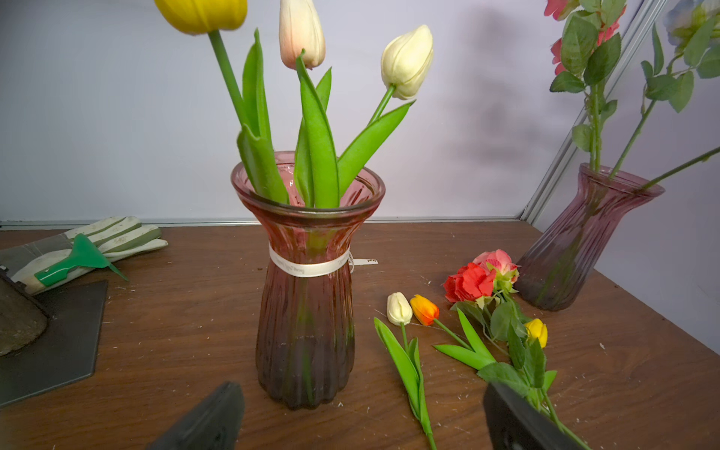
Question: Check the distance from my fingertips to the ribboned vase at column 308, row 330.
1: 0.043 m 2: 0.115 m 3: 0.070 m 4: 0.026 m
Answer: 2

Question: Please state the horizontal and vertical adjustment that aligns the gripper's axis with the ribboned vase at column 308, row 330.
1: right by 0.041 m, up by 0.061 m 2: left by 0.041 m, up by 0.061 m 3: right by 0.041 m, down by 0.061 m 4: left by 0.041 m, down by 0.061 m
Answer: 4

